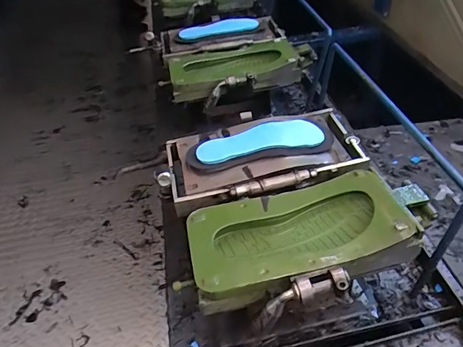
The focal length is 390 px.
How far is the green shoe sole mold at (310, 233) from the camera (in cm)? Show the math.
Endpoints: (192, 269), (435, 209)
Physical span ≈ 40.1 cm
Span in the image = √((435 - 192)² + (269 - 209)²) = 250 px
Distance = focal length × physical span / span in the image = 390 × 40.1 / 250 = 62.6 cm
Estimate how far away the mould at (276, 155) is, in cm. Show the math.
Endpoints: (157, 182), (354, 135)
Physical span ≈ 39.8 cm
Span in the image = √((354 - 157)² + (182 - 135)²) = 203 px
Distance = focal length × physical span / span in the image = 390 × 39.8 / 203 = 76.5 cm
